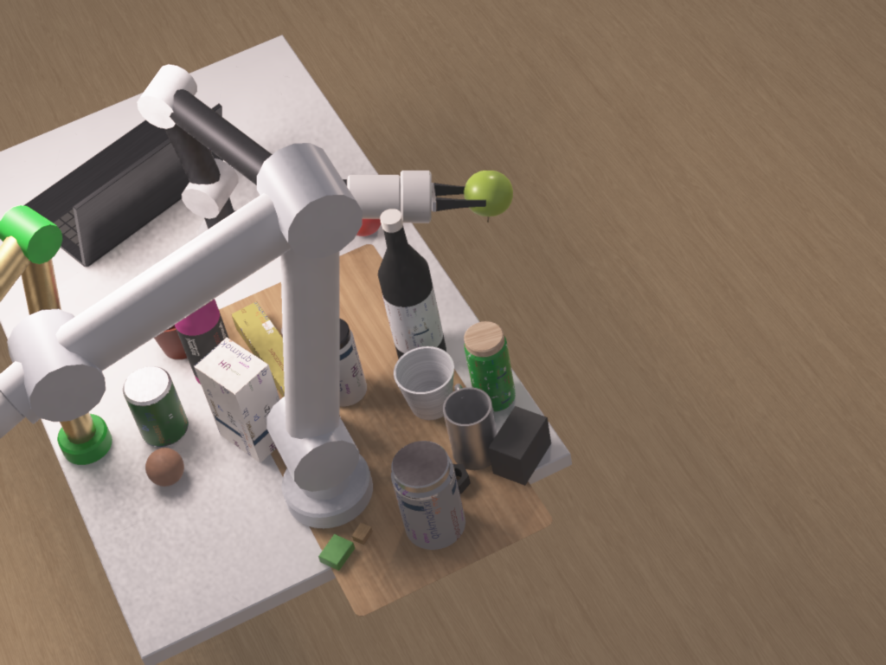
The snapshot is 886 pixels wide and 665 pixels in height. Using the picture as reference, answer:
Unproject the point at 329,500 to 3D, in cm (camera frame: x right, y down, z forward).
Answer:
(-16.2, 23.8, 251.6)

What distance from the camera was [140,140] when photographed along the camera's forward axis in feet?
10.210

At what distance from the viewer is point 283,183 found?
213.2 cm

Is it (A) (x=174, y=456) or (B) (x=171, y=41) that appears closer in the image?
(A) (x=174, y=456)

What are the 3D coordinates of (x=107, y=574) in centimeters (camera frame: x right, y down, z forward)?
(-48.0, 34.6, 253.0)

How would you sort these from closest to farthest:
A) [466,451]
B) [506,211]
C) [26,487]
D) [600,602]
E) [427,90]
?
[466,451] → [600,602] → [26,487] → [506,211] → [427,90]

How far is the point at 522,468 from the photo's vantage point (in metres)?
2.495

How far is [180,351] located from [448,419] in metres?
0.505

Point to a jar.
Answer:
[490, 363]

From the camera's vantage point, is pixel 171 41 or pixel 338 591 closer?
pixel 338 591

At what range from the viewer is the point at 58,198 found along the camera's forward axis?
3.044m

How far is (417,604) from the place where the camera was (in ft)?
10.824

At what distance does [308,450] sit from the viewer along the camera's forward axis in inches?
94.60

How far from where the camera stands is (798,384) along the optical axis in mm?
3510

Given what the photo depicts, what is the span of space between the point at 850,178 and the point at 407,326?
159.1 cm

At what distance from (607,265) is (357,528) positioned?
1429 mm

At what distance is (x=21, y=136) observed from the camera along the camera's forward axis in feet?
14.213

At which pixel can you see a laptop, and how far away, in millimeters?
(118,196), 2841 millimeters

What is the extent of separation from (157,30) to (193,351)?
81.02 inches
